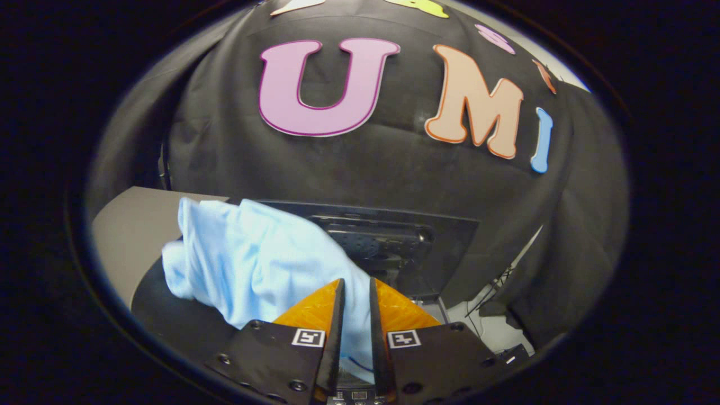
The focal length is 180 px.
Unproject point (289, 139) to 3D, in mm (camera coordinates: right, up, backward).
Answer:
(-165, 179, -360)

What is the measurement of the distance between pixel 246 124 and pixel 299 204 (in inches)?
12.93

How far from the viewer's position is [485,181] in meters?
0.417

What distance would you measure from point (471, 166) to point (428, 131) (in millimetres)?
156

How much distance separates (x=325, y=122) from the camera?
333 millimetres

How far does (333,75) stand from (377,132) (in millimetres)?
172

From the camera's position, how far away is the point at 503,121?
0.312 meters

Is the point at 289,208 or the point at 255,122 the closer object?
the point at 289,208

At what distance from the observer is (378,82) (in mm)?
276

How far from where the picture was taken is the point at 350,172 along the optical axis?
0.400 metres

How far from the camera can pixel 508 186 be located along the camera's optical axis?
17.02 inches

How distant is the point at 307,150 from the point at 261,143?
12.5 cm

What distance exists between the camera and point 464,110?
0.299 meters

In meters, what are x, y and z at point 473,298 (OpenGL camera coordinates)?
(0.673, -0.624, -0.861)

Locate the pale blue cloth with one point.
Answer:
(253, 259)

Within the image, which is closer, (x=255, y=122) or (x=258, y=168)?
(x=255, y=122)

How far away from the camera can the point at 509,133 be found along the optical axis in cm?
33.3
